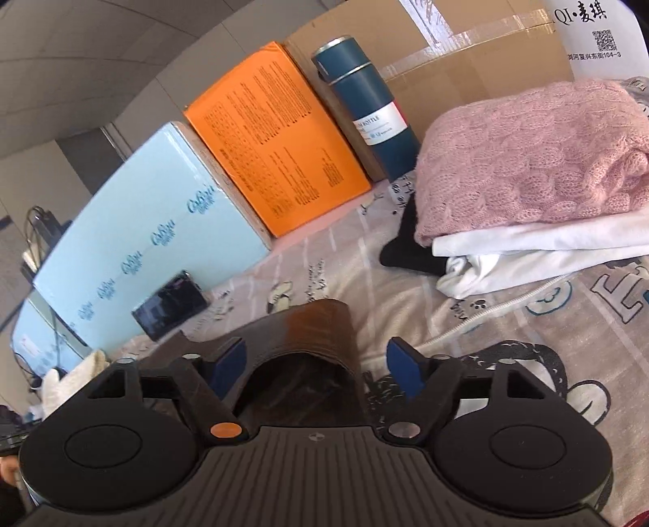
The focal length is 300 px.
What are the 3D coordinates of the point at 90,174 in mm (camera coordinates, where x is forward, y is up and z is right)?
(2892, 1199, -2804)

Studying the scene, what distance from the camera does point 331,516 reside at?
0.035 metres

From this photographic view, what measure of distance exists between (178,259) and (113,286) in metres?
0.155

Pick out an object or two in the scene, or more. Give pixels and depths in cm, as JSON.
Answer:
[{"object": "cardboard box", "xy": [478, 69], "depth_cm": 32.3}, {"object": "orange box", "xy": [276, 134], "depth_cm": 44.2}, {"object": "pink knit", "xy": [527, 158], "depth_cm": 15.8}, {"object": "dark teal bottle", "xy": [365, 101], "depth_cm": 33.2}]

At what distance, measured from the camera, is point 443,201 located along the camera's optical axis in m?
0.210

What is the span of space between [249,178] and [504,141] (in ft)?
1.333

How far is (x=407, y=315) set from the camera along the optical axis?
21.3 cm

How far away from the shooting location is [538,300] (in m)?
0.150

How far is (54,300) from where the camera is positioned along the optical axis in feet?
1.538

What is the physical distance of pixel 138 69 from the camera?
2662 millimetres

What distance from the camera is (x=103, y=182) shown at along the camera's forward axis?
3.076 m

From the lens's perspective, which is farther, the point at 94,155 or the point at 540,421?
the point at 94,155

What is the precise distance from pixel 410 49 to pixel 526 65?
18.6 cm

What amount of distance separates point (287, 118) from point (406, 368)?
16.68 inches

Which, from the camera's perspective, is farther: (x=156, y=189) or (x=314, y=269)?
(x=156, y=189)

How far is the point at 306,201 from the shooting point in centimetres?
50.1

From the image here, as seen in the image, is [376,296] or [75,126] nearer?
[376,296]

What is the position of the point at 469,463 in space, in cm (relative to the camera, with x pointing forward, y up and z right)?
(4.2, -3.6, 2.9)
